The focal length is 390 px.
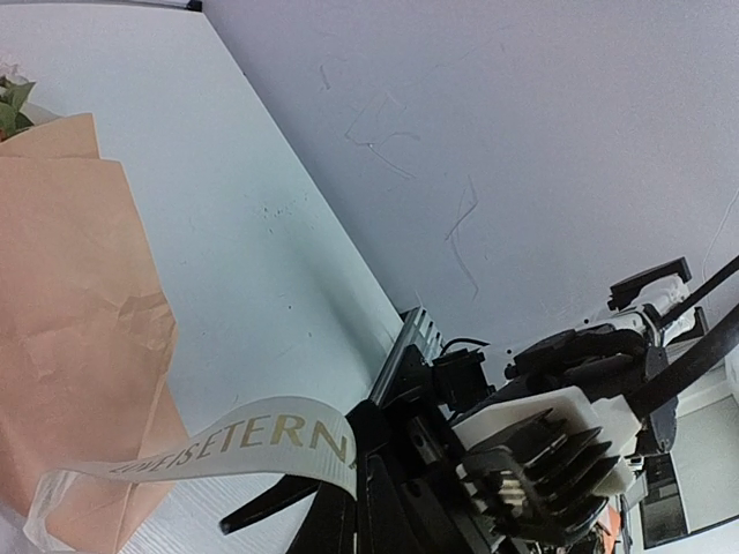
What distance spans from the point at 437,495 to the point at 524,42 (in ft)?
1.948

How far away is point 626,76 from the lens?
0.448 metres

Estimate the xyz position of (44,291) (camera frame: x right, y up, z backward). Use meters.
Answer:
(-0.218, -0.015, -0.212)

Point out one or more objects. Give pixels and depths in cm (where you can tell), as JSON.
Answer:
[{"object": "ribbon", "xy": [232, 443]}, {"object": "paper", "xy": [68, 299], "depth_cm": 22.8}]

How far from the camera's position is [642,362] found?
148mm

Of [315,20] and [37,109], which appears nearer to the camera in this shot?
[37,109]

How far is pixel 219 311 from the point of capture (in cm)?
40.4

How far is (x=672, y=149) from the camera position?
463 millimetres

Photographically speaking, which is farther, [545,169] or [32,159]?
[545,169]

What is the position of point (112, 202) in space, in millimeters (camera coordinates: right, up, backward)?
(-212, 58, -289)

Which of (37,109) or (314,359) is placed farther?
(314,359)

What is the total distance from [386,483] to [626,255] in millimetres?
663

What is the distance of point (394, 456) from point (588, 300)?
597 millimetres

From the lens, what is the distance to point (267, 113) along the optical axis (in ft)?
2.074

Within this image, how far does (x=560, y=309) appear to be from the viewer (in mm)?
644

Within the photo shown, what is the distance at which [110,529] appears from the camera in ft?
0.650

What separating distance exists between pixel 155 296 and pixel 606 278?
0.666 metres

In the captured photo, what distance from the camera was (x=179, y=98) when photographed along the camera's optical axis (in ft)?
1.539
